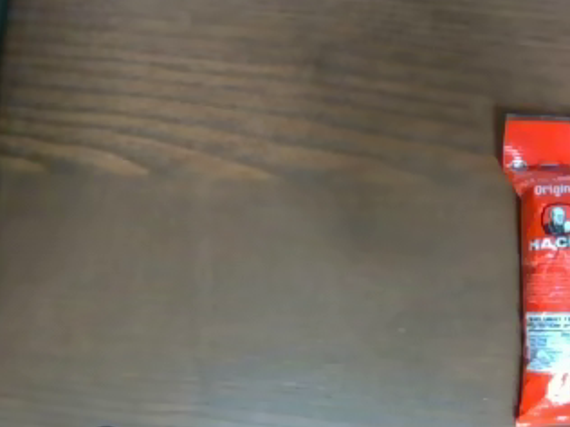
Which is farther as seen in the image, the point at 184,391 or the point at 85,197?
the point at 85,197

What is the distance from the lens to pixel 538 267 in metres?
0.29

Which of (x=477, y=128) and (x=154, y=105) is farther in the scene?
(x=154, y=105)

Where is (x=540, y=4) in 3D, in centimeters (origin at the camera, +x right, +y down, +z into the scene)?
(15.2, -12.4, 33.9)

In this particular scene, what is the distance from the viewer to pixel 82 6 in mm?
376

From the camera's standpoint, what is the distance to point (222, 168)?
34.5 cm

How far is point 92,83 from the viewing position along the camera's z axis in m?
0.36

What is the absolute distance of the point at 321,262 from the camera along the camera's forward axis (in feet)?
1.07

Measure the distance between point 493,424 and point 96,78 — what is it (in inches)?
11.82

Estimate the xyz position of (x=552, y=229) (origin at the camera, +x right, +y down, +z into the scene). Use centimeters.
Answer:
(13.6, 0.8, 28.4)

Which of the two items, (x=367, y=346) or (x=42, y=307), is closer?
(x=367, y=346)

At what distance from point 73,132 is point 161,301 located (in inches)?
4.44

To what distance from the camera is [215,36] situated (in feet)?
1.19

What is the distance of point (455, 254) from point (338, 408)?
0.11 meters

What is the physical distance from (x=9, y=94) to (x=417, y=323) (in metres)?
0.27

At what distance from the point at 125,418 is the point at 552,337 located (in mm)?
231

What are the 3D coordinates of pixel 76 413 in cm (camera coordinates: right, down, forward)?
(-11.2, 11.0, 32.8)

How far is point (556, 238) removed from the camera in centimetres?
28.3

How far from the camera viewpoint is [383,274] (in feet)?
1.05

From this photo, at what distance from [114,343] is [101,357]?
0.01 m

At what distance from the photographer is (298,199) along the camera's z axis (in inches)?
13.22
